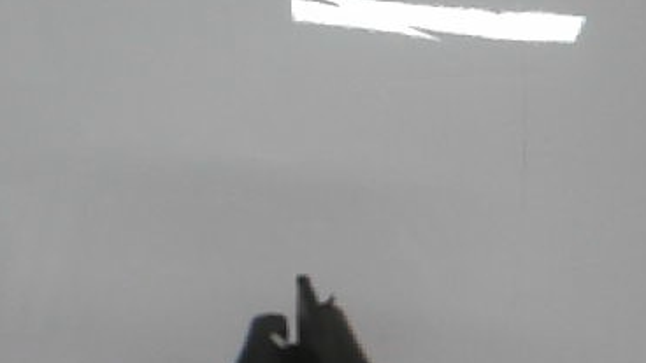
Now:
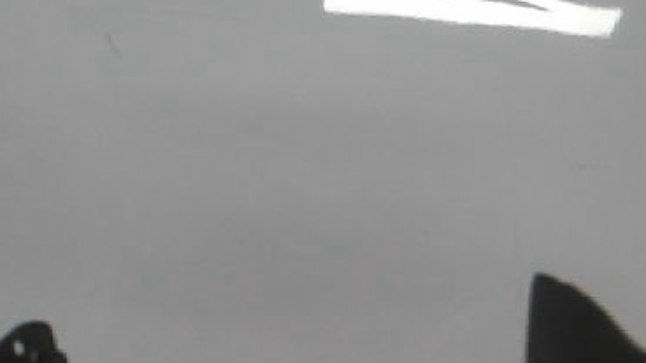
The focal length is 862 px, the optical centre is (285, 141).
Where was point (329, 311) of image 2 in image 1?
[293, 93]
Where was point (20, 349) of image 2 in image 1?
on the gripper
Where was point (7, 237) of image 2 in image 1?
out of view
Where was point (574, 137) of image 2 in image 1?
out of view
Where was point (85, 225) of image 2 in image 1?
[7, 1]
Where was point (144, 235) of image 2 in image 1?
[77, 11]
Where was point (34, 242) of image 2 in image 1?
out of view
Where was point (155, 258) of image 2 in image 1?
[90, 38]
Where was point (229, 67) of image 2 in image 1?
out of view
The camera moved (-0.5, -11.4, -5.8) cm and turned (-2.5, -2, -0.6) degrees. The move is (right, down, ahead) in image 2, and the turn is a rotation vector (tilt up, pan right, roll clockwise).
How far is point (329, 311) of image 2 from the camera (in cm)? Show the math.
In image 1: (293, 93)
Lens distortion: small
With the camera's turn undone = (293, 93) rotated by (2.5, 2, 0.6) degrees = (324, 55)
Disparity in y = 55 − 311 = -256 px
Pixels from centre = 55 − 141 = -86 px
Depth = (focal length × move down − pixels from centre × move ahead) ÷ disparity = (862 × (-11.4) − (-86) × (-5.8)) ÷ (-256) = (-9826.8 − 498.8) ÷ (-256) = -10325.6 ÷ (-256) = 40.3 cm
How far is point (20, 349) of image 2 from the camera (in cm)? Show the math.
In image 1: it moves with the camera, so can't triangulate
Depth ≈ 10.3 cm
